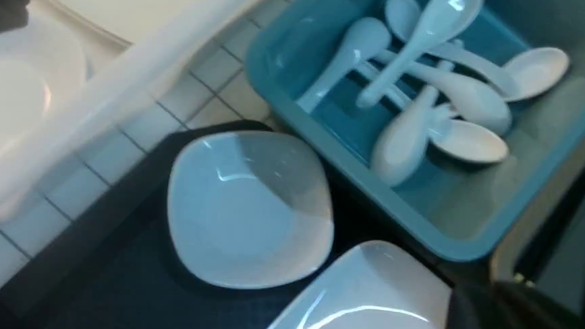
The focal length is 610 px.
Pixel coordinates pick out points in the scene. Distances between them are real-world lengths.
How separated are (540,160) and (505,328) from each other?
0.40 metres

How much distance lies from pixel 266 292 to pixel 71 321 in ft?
0.48

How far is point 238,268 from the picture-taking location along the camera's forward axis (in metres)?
0.47

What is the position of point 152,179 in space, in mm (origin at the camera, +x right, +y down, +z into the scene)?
(-107, 12, 463)

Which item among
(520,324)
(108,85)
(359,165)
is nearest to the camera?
(520,324)

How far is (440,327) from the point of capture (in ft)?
1.61

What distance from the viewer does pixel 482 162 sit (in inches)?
20.60

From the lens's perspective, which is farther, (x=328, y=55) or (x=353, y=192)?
(x=328, y=55)

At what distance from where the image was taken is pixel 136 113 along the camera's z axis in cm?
49.4

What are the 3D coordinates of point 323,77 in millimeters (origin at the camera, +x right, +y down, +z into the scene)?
(27, -76, 538)

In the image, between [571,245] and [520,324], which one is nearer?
[520,324]

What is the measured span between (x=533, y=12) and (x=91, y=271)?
18.04 inches

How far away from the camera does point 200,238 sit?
1.546 feet

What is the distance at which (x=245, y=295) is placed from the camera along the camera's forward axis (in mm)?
471

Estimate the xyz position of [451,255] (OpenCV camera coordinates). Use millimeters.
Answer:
(109, 63, 427)

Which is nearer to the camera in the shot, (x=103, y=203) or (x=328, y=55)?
(x=103, y=203)

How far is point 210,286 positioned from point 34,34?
23.3 cm

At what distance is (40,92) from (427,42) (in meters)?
0.33

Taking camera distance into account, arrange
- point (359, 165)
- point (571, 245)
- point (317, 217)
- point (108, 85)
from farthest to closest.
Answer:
point (571, 245)
point (317, 217)
point (359, 165)
point (108, 85)

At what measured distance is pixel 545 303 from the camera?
10.4 centimetres

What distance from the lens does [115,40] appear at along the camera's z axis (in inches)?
19.94

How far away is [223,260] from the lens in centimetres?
46.9

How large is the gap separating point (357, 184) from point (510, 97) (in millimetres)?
220
